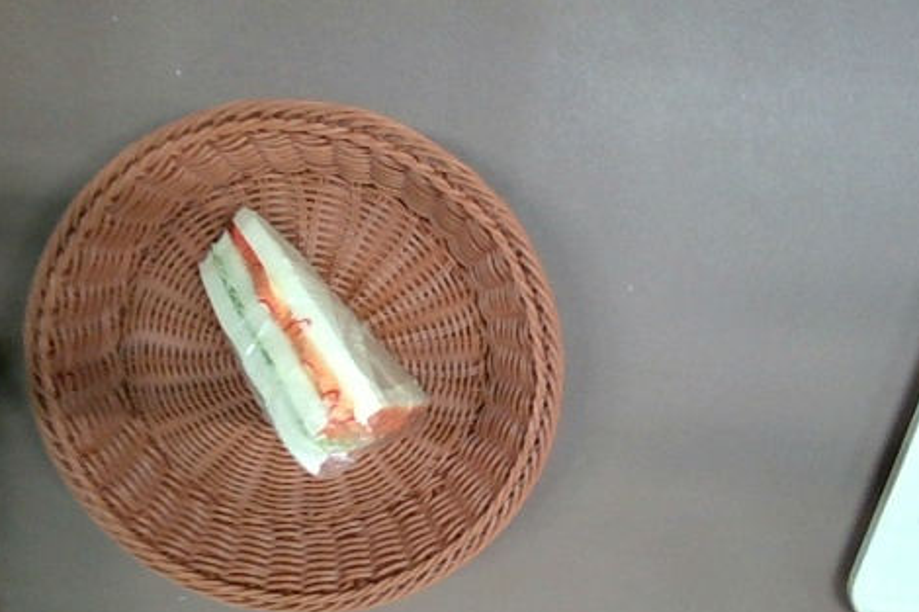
If arms enter from the left and right edges of the photo and the nearer arm always does the grasp, should the right arm take the sandwich at (306, 343)?
no

If someone accidentally deleted half the image and the sandwich at (306, 343) vanished, which half went, right or left?
left

